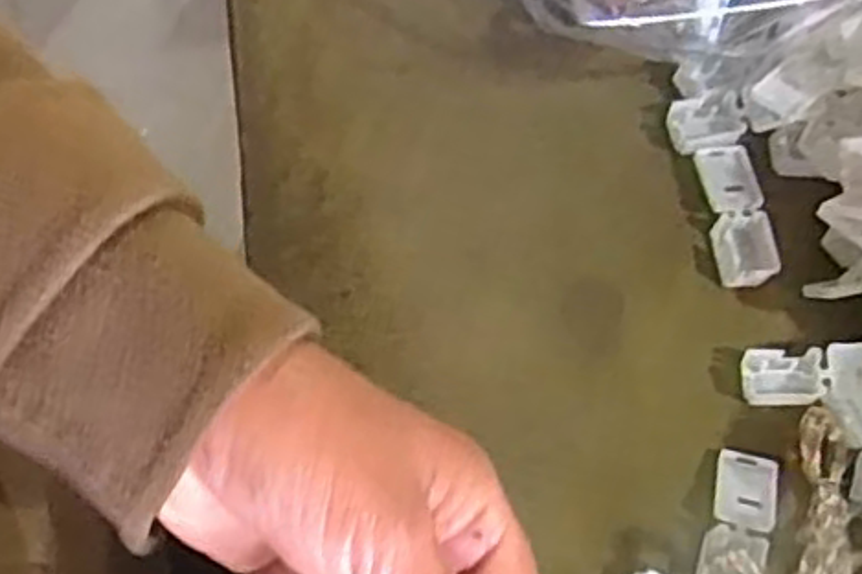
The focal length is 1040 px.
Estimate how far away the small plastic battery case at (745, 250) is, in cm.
38.3
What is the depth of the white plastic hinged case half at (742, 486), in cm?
35.2
